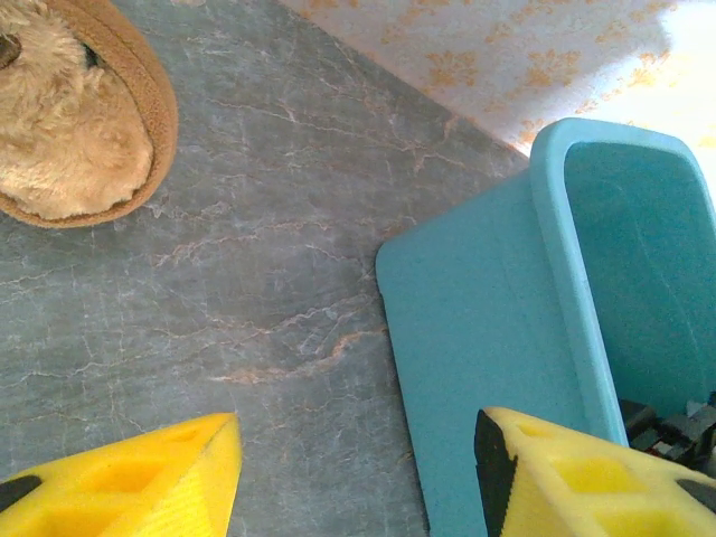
So is the spot at (527, 283) further from the camera than 0.14 m, would you say? True or false? true
Estimate, in the real 3D scene, the distance from the countertop at (247, 280) to the spot at (124, 79). 0.146 m
I'd like the distance from the camera to the spot at (685, 388). 0.360 m
Guess how far the countertop at (247, 280) is from the lens. 0.310 m
Where along the depth axis is the spot at (124, 79), counting from the camera? 0.205 m
Tell me how far it is between the spot at (695, 289) and the spot at (116, 239). 0.426 m
camera to the spot at (505, 314) distance pls 0.259 m
